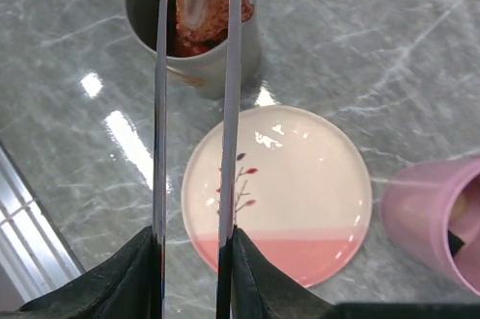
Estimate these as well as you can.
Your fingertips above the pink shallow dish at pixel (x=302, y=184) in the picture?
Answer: No.
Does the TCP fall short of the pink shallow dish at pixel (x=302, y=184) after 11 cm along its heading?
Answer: Yes.
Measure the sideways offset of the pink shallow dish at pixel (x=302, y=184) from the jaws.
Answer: Right 11.1 cm.
